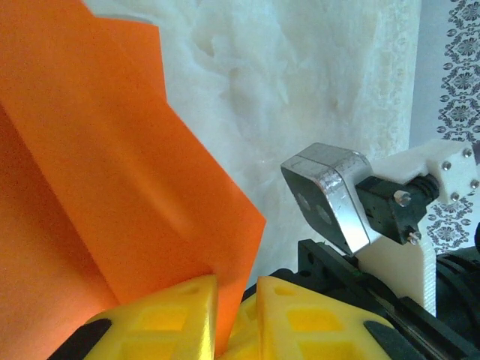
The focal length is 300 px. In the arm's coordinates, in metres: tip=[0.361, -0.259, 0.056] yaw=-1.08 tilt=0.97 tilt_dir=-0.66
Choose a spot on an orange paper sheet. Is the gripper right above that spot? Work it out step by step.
Orange paper sheet: at (160, 217)
Where the gripper would land: (228, 286)
Error right in the picture ≈ -0.023 m
Error up in the picture ≈ 0.026 m
Picture right, in the arm's axes = (cos(yaw), sin(yaw)) = (cos(-1.08), sin(-1.08)) = (0.471, -0.882)
Picture up, in the arm's axes = (-sin(yaw), cos(yaw)) = (0.882, 0.471)
Move = error right · picture right + error up · picture up = -0.023 · (0.471, -0.882) + 0.026 · (0.882, 0.471) = (0.012, 0.033) m
New position = tip + move = (0.361, -0.259) + (0.012, 0.033) = (0.373, -0.226) m
Distance to move = √(0.012² + 0.033²) = 0.035 m
Lined up (within 0.02 m)? 0.035 ≥ 0.02, so no
